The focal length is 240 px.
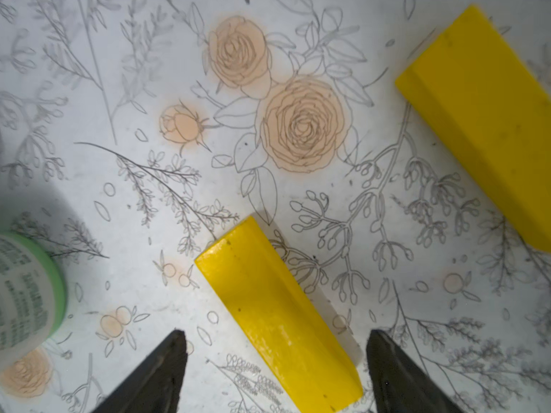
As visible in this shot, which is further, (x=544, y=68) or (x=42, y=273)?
(x=42, y=273)

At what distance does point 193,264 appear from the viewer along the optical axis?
0.123 m

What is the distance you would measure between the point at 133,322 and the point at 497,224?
0.602 ft

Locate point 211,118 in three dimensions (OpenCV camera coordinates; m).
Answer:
(-0.029, -0.038, 0.112)

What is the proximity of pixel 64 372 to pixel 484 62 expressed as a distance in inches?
9.66

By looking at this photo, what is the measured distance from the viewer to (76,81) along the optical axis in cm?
11.5

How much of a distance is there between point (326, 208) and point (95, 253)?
12.0 centimetres

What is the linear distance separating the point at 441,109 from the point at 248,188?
0.274 ft

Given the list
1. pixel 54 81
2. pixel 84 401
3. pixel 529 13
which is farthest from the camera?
pixel 84 401

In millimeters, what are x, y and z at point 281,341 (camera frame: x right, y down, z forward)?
(3, 56, 107)

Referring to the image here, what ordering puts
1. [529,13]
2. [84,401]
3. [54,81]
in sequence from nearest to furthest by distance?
[529,13] < [54,81] < [84,401]

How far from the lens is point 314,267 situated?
0.117 m

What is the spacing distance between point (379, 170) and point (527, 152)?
0.051 meters

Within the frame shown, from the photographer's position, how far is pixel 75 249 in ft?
0.418

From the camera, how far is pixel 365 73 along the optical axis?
0.340ft

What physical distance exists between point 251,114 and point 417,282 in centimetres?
10.6

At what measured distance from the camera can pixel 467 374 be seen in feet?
0.384

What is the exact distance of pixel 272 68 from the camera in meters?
0.107

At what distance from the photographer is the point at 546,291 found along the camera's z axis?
0.357ft

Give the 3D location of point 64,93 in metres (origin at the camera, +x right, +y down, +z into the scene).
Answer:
(-0.102, -0.051, 0.117)

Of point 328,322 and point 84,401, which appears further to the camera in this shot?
point 84,401

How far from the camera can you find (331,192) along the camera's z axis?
0.112 meters
